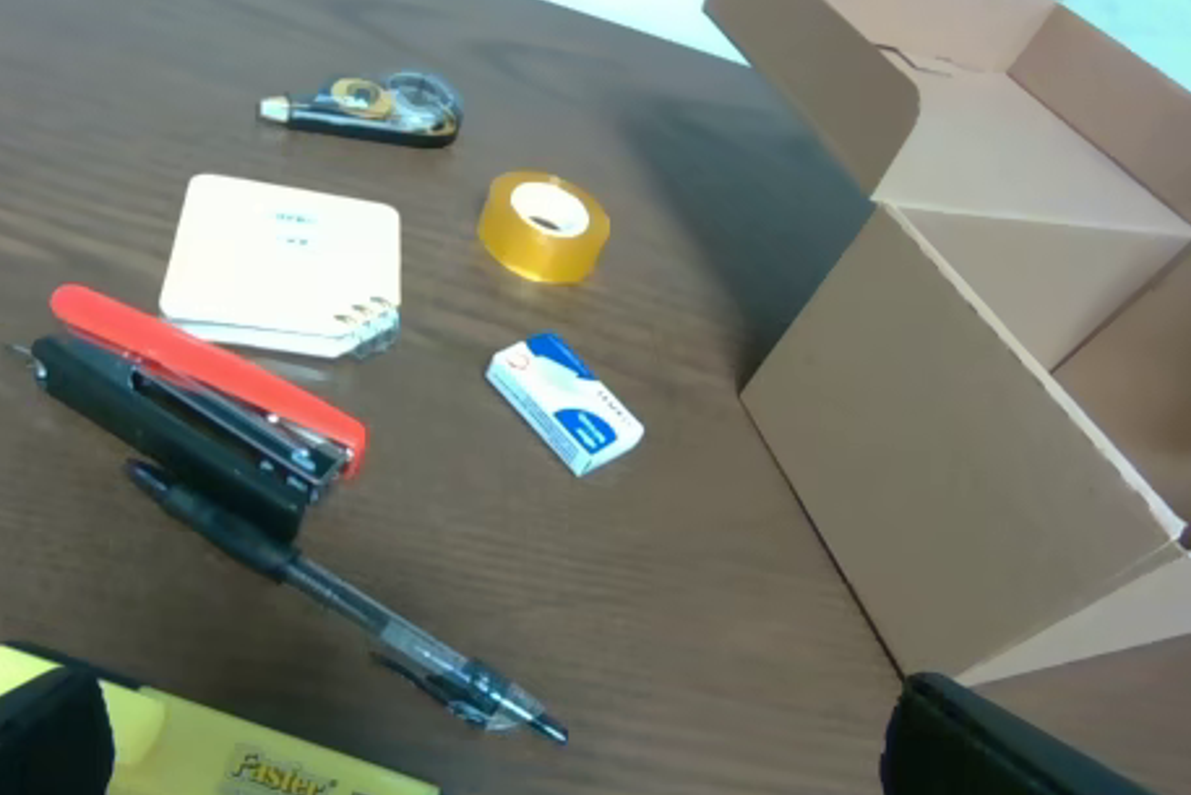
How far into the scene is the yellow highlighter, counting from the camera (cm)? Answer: 18.9
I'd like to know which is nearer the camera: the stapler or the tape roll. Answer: stapler
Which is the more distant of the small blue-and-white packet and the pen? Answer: small blue-and-white packet
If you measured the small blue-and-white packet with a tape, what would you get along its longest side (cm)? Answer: 5.5
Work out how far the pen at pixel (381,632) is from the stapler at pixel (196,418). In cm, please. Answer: 8.1
